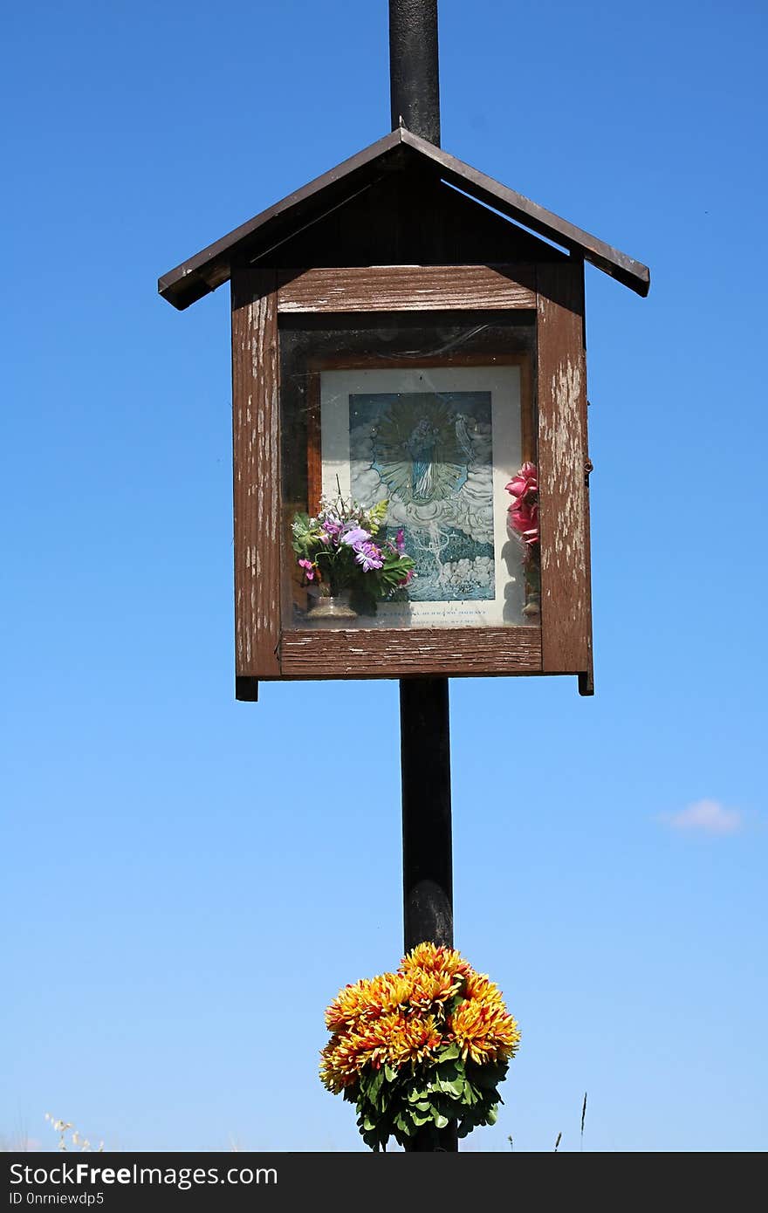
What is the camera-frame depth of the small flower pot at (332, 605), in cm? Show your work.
Edge pixels: (307, 613), (357, 613)
Real size parallel to the image plane: about 15.3 cm
Size in the image = 357 - 307 = 50 px
Focal length: about 1720 px
Distance = focal length * real size / size in the image = 1720 * 15.3 / 50 = 526.3 cm
